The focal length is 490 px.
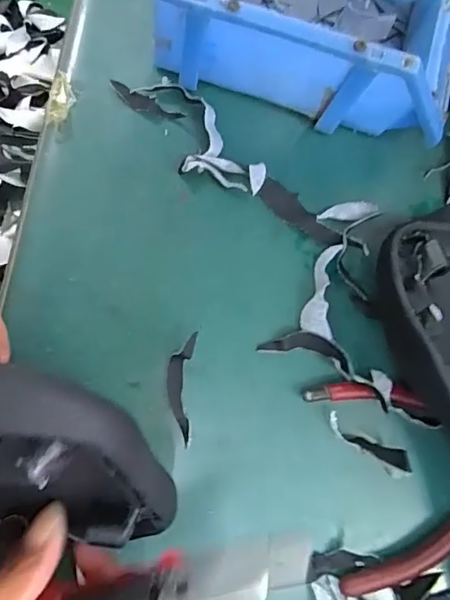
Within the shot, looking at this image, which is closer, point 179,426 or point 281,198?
point 179,426

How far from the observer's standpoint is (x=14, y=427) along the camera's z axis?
139 millimetres

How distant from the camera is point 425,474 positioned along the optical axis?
28.5 centimetres

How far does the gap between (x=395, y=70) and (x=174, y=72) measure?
0.427 ft

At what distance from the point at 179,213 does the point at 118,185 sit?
4.0 centimetres

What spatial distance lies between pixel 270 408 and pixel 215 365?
37mm

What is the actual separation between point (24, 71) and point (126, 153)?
0.814 m

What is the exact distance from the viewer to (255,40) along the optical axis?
9.54 inches

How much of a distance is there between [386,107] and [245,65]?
83 mm

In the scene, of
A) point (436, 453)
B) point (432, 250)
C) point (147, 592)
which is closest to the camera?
point (147, 592)

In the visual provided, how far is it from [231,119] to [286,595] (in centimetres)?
26.7

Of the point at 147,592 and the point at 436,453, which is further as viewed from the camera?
the point at 436,453

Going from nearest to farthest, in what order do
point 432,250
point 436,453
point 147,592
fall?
point 147,592 → point 432,250 → point 436,453

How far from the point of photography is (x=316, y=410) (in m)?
0.281

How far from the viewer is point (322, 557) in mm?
267

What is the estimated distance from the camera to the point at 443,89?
0.277 metres

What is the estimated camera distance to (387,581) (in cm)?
26.4

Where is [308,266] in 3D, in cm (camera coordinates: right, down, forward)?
(4.7, -2.1, 29.0)

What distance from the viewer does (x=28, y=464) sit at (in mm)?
146

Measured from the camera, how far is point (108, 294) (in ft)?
0.886

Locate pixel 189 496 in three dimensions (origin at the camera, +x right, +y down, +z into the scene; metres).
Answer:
(-0.019, 0.095, 0.256)

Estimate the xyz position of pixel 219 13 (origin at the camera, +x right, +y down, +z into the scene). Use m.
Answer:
(-0.003, -0.139, 0.225)
